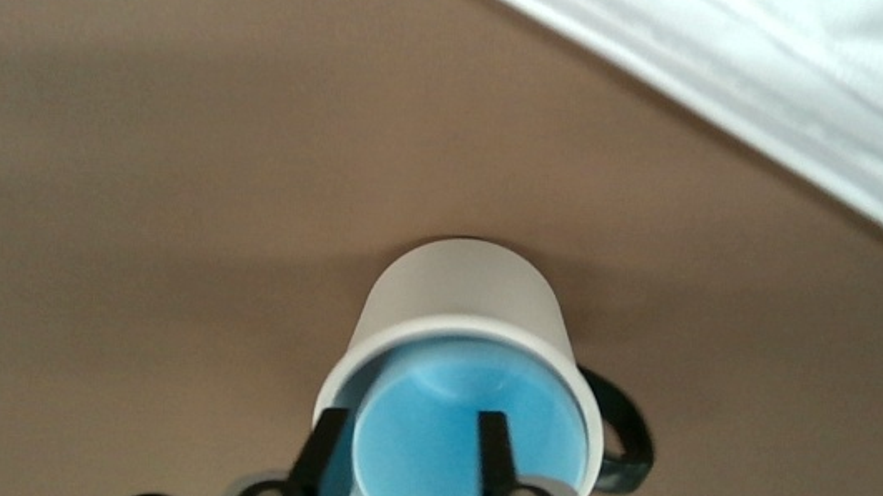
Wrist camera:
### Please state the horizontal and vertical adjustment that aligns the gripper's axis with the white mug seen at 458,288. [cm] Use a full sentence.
In the gripper's own frame, pointing the fingers straight at the white mug seen at 458,288 calls for a shift of 1.2cm to the right and 3.4cm up.

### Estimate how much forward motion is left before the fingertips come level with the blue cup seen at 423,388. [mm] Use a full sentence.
Counting only the direction the gripper points, the blue cup seen at 423,388 is ahead of the jaw tips by 48mm.

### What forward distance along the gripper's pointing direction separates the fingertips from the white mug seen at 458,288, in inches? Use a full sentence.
Moving straight along its axis, the tool tip reaches the level of the white mug seen at 458,288 after 2.4in.

